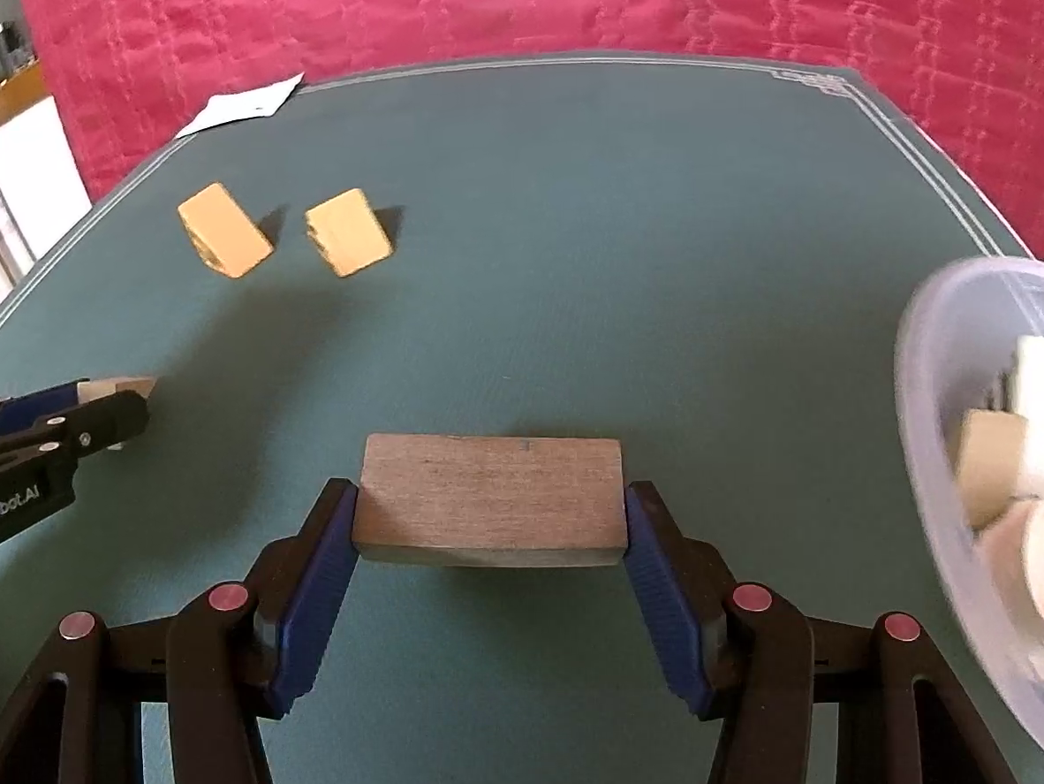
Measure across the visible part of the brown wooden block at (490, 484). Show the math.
Real span ≈ 2.9 cm
Edge pixels: (489, 566), (492, 438)
Apparent span = √((492 − 489)² + (566 − 438)²) = 128 px
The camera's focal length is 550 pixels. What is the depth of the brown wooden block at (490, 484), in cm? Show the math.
Depth = focal length × real span ÷ apparent span = 550 × 2.9 ÷ 128 = 12.5 cm
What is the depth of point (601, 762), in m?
0.105
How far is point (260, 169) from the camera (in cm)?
40.5
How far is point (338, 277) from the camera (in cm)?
27.0
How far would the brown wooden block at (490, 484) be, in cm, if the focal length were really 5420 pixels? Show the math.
Depth = focal length × real span ÷ apparent span = 5420 × 2.9 ÷ 128 = 122.8 cm
